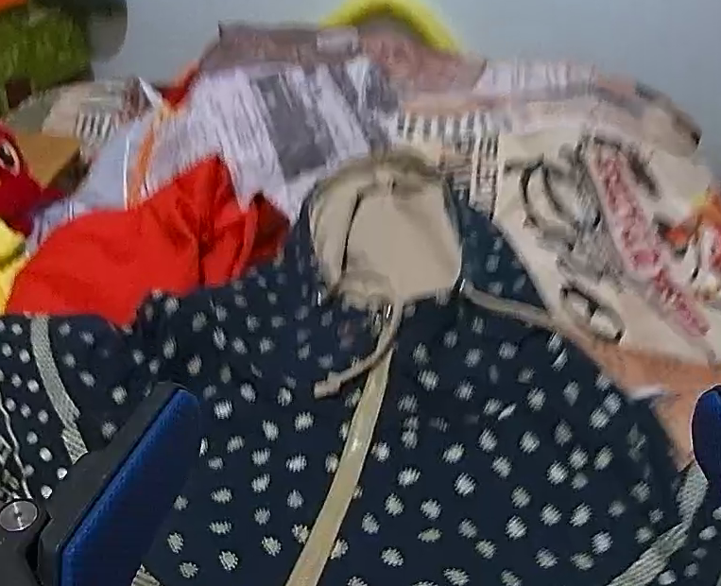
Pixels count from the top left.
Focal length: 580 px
With the beige hood at (383, 228) as zero, what's the depth of the printed bedspread at (647, 209), in cm? Answer in a sentence. The front-to-back separation from the beige hood at (383, 228) back to the printed bedspread at (647, 209) is 8.7 cm.
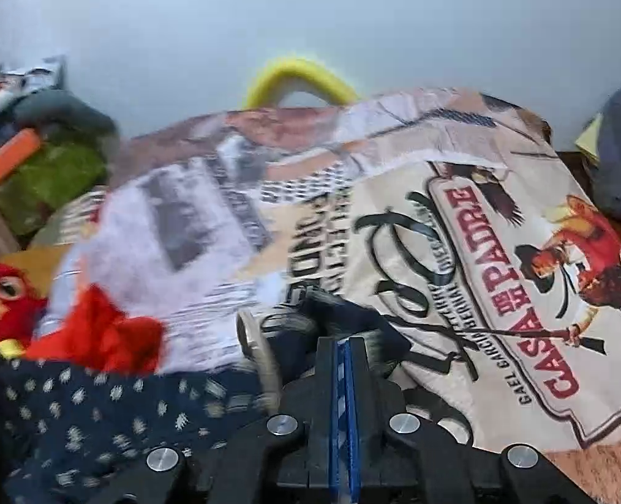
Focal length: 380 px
With the spot at (210, 339) as zero, what's the depth of the spot at (342, 93), in cm? Answer in a sentence. The front-to-back separation from the spot at (210, 339) back to the spot at (342, 93) is 86.8 cm.
